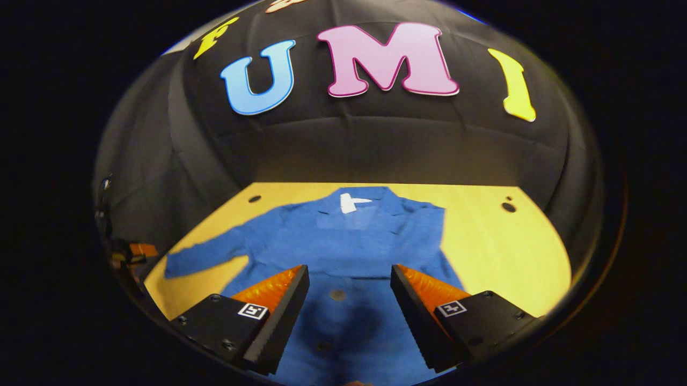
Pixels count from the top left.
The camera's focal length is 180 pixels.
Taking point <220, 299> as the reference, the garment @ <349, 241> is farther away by 10.9 in.
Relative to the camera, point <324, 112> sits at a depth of 18.2 in.
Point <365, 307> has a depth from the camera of 7.9 in.
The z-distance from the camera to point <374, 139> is 19.4 in.
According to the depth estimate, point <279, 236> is 14.3 in from the camera.
